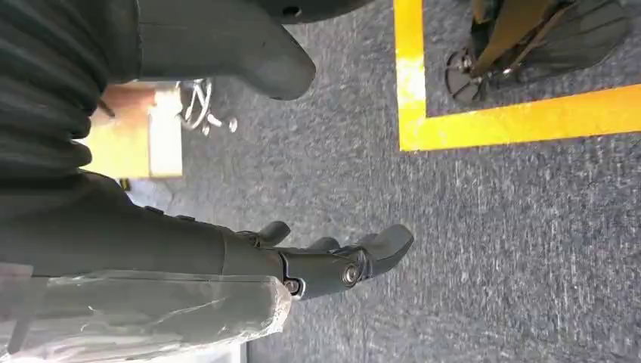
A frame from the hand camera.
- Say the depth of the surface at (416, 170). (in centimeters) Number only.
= 69.9
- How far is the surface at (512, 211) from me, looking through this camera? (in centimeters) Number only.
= 56.8
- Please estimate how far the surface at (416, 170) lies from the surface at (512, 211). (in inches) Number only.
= 7.9
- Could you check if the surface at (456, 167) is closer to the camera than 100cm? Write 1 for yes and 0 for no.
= 1
